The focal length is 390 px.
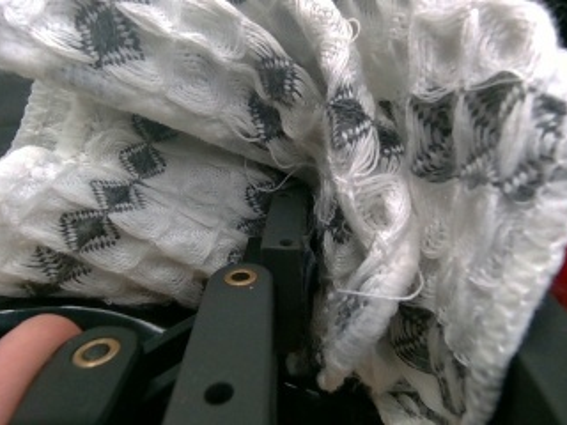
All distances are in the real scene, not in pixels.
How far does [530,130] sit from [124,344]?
69mm

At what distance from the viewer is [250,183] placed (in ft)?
0.350

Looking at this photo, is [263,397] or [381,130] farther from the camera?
[381,130]

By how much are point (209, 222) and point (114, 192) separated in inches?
0.98

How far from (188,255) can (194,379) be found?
0.054 meters

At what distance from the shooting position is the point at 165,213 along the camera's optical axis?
10.3 cm

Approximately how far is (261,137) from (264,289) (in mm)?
41

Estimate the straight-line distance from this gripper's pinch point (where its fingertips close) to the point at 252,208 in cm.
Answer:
2.6

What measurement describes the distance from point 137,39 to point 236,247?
5.6 cm

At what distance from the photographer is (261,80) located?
0.290ft

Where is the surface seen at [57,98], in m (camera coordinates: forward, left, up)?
(0.100, 0.057, 0.029)

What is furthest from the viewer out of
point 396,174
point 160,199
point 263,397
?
point 160,199

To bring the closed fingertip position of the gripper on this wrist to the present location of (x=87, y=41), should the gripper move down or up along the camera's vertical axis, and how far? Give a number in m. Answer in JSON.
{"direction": "up", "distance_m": 0.040}

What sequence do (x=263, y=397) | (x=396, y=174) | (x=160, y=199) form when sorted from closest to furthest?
(x=263, y=397) < (x=396, y=174) < (x=160, y=199)

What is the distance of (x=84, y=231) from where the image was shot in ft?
0.325

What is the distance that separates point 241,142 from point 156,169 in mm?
25

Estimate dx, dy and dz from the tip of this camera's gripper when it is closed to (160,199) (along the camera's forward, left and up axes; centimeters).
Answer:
(-0.7, 5.0, 0.6)

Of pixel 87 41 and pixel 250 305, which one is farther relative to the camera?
pixel 87 41

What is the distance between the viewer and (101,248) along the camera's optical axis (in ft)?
0.329

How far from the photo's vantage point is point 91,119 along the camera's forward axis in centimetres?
10.1

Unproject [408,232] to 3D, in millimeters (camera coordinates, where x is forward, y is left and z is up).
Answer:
(74, -25, -4)

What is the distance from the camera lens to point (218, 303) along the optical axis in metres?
0.067

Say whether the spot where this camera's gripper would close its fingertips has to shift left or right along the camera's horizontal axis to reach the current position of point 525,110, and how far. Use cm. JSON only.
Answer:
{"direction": "right", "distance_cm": 1.8}

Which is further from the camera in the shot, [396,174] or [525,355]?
[396,174]

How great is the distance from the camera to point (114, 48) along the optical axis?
0.088 m

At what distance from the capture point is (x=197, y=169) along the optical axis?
105 mm

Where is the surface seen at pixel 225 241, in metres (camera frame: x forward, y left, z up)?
(0.108, 0.016, -0.008)
